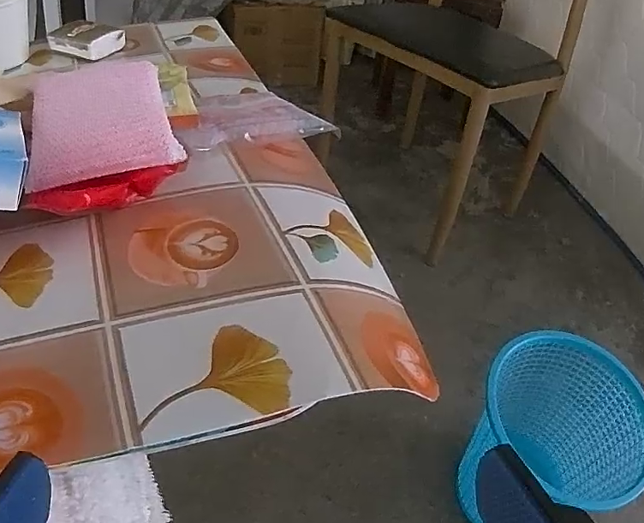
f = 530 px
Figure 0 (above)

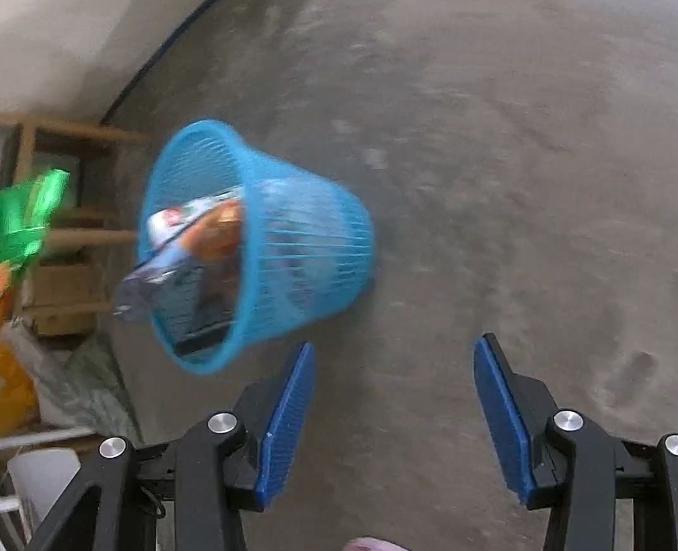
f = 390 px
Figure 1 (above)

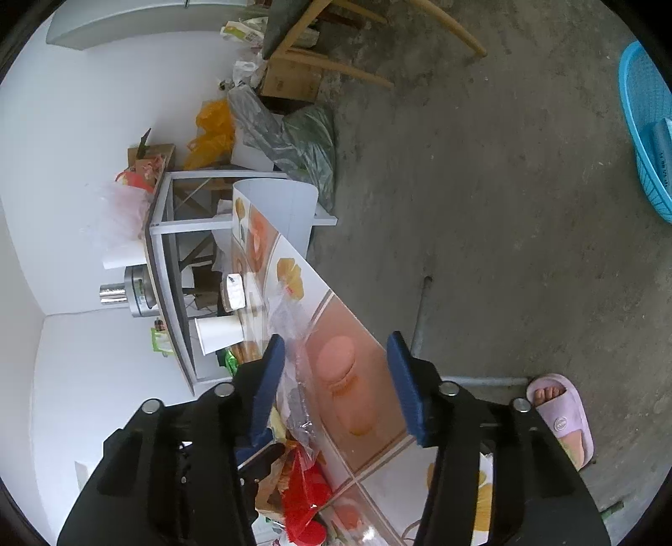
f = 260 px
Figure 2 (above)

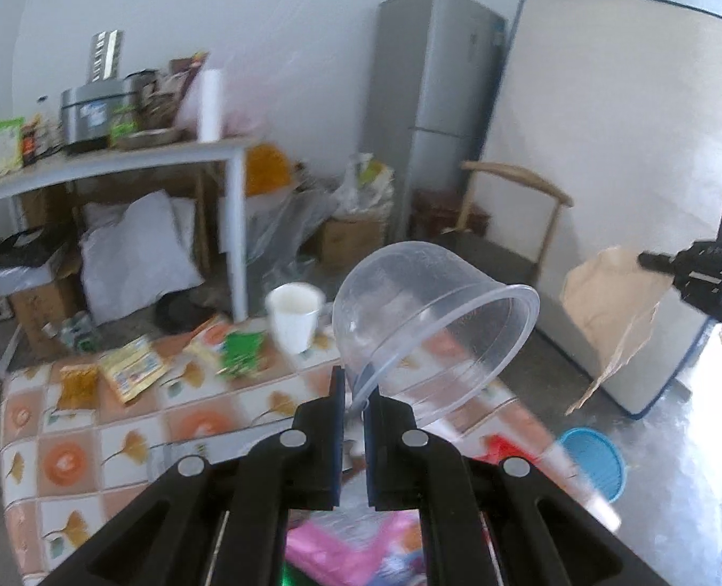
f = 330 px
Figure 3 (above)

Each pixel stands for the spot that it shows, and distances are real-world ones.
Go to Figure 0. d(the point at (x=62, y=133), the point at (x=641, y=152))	51 in
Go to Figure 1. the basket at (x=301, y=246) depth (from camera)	14 in
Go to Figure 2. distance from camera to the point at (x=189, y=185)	53 in
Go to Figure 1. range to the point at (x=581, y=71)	12 in
